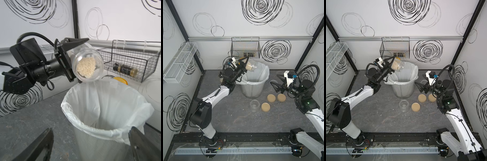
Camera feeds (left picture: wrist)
**Question:** Up or down, and how much, to bring the fingers in line with the moldy rice @ [86, 67] in the wrist camera picture?
**Answer:** 1.3 cm up

**Question:** Does the moldy rice @ [86, 67] appear on the left or right relative to the tool tip?
**Answer:** left

**Question:** distance camera the moldy rice @ [86, 67]
**Answer:** 22.6 cm

